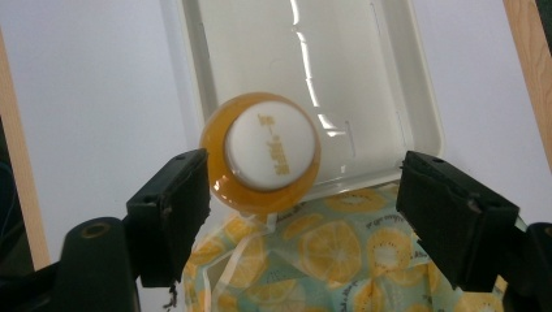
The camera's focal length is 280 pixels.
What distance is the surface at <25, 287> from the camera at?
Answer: 5.5 cm.
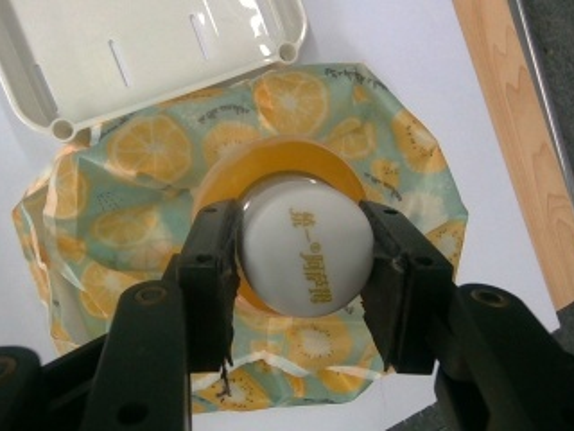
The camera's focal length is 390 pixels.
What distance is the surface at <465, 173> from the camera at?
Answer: 36.6 cm.
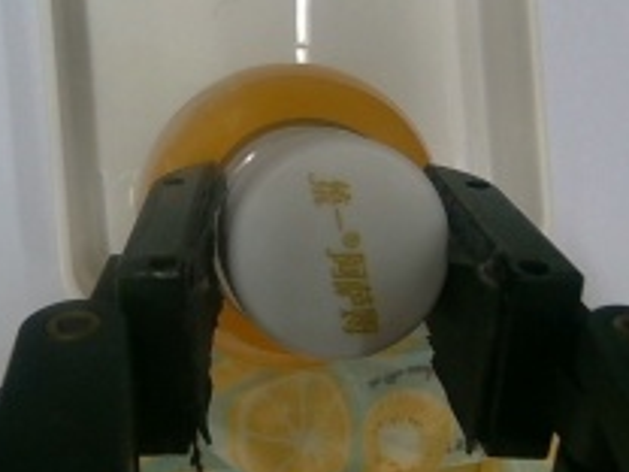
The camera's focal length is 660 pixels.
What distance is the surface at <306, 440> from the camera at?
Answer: 22.3 cm.
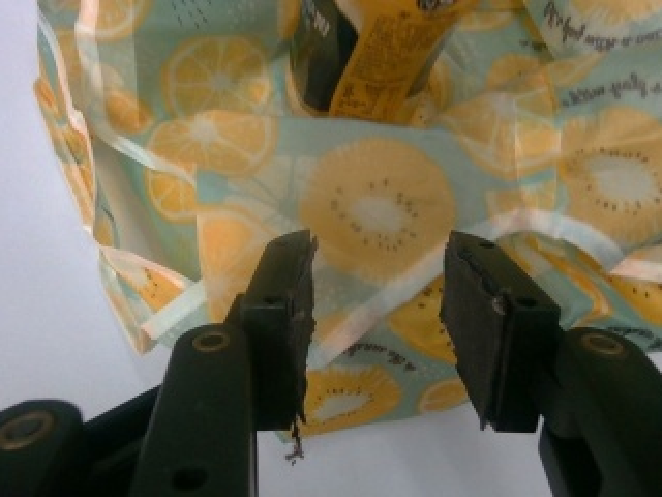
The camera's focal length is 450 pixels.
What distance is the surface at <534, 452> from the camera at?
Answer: 20.3 cm.
